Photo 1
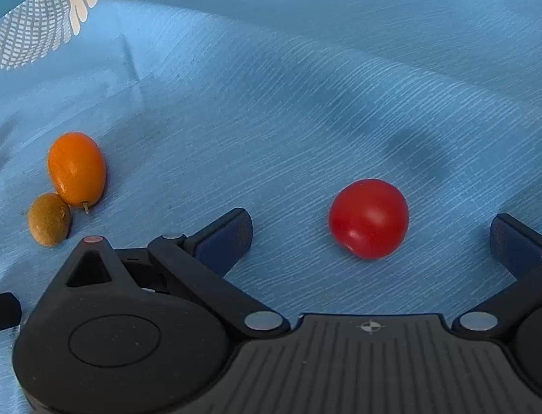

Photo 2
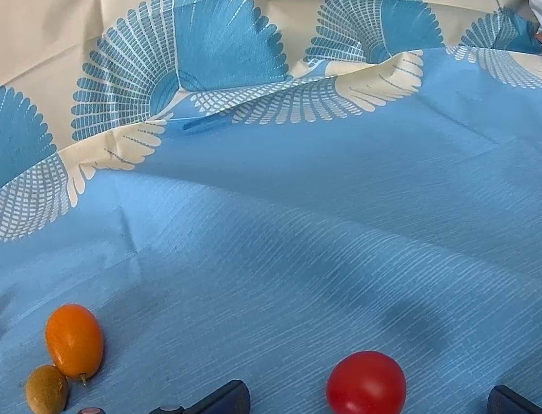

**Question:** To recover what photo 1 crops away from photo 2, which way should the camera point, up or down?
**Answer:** up

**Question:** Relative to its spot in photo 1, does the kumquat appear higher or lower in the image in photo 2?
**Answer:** lower

